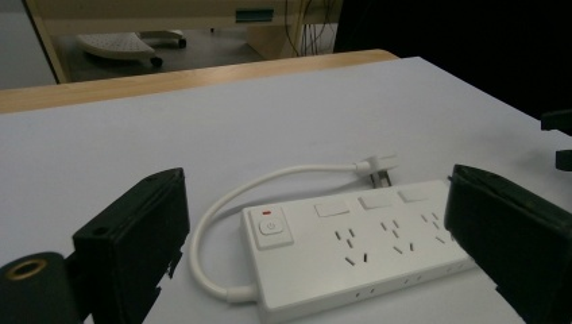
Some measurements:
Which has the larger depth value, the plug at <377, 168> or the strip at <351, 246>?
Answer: The plug, I'd say.
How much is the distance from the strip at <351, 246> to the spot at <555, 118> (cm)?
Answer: ~35.0 cm
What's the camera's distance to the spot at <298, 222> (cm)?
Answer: Approximately 24.0 cm.
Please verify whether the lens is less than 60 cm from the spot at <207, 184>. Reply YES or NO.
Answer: YES
